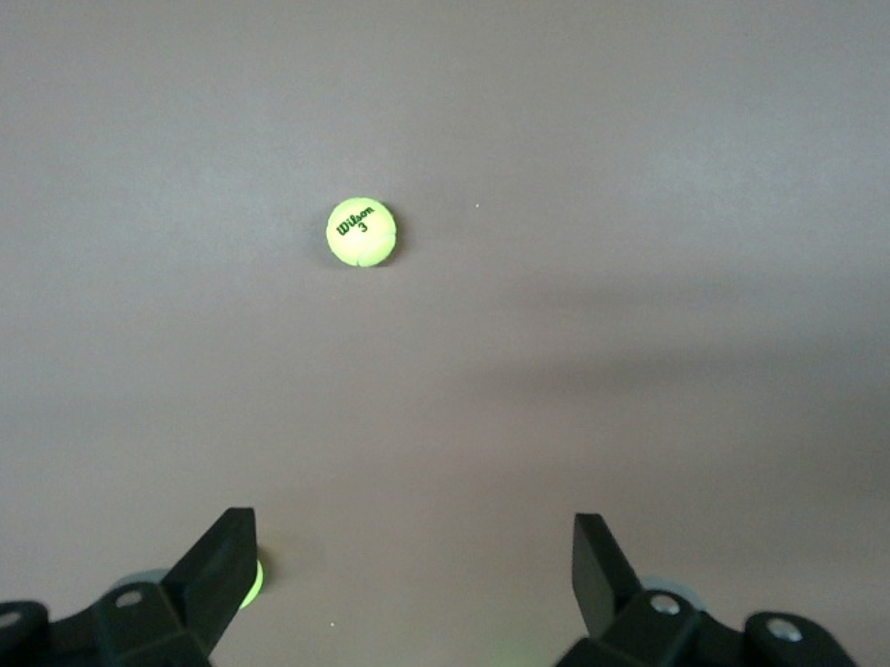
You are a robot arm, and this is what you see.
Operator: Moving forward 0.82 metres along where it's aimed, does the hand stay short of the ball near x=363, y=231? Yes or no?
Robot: no
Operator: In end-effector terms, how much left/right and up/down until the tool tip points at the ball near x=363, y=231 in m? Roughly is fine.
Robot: left: 0.07 metres / up: 0.13 metres
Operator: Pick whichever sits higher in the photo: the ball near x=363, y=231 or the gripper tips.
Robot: the ball near x=363, y=231
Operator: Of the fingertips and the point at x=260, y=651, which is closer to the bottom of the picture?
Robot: the point at x=260, y=651
